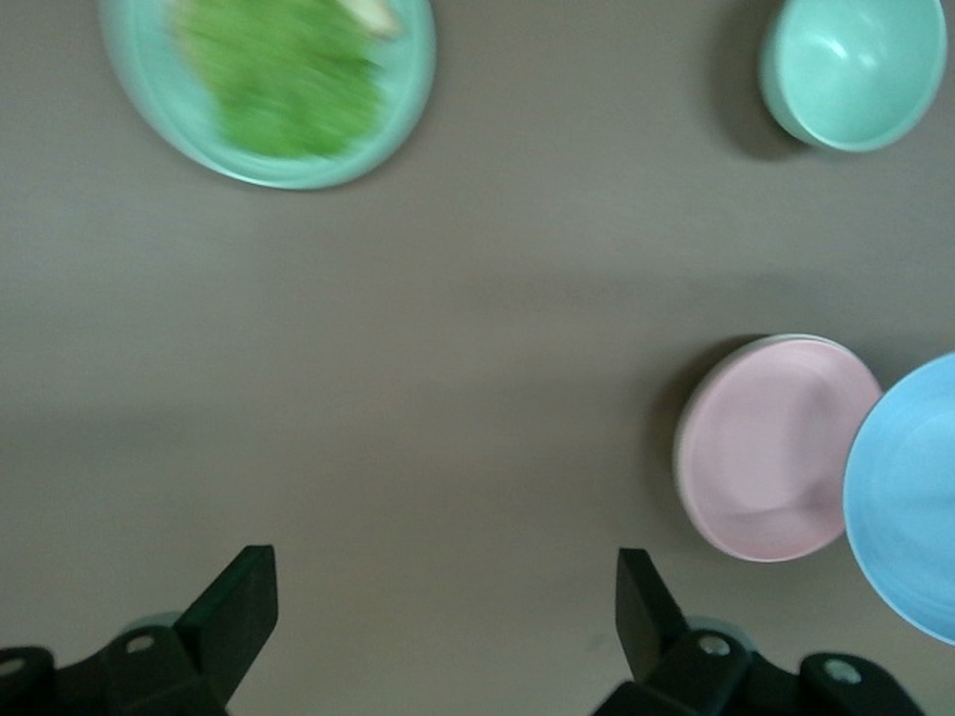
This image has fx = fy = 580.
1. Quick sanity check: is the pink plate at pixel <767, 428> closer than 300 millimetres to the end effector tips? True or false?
false
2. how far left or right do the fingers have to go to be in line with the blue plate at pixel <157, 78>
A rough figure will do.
207 millimetres to the left
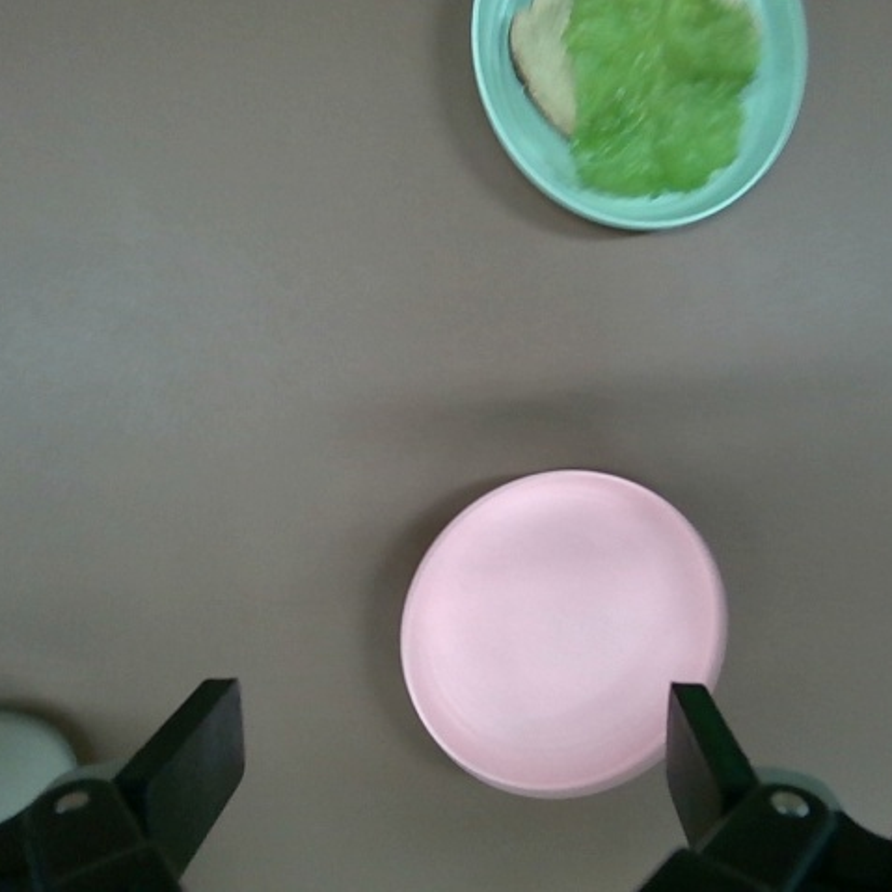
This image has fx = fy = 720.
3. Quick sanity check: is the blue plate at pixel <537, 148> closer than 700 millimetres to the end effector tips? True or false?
true
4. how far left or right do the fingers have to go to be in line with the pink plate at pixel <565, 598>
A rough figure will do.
51 millimetres to the right
